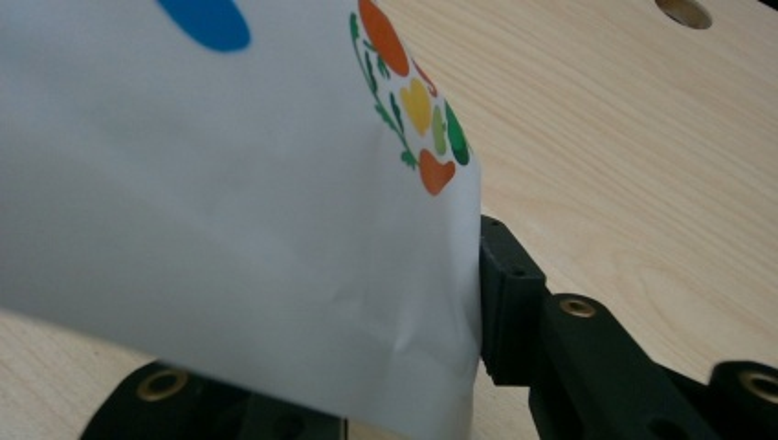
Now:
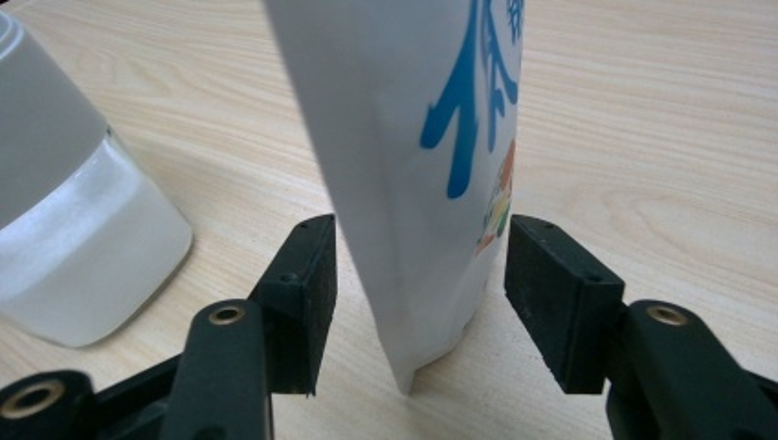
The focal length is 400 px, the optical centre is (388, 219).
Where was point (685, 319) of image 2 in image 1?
on the gripper
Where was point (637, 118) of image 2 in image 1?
[656, 179]
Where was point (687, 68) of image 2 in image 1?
[705, 140]
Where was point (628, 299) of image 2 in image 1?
hidden
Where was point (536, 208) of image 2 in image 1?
[551, 248]
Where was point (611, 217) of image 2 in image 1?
[617, 277]
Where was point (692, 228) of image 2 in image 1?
[682, 307]
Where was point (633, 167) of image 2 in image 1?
[644, 231]
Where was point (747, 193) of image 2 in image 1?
[730, 284]
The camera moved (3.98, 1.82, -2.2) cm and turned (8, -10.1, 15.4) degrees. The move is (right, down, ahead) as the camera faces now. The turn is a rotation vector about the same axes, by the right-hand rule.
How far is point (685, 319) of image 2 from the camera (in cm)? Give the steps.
Match in image 1: it moves with the camera, so can't triangulate
Estimated depth ≈ 6.5 cm
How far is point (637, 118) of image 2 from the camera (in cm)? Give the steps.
Match in image 1: (656, 179)
Lens distortion: small
Without the rotation = (656, 179) rotated by (-8, 10.1, -15.4) degrees = (749, 144)
Shift in x = 749 - 637 = 112 px
Pixels from centre = 749 - 388 = 361 px
Depth = (focal length · move right - pixels from centre · move ahead) / shift = (400 · 3.98 - 361 · (-2.2)) / 112 = (1592 - (-794.2)) / 112 = 2386.2 / 112 = 21.3 cm
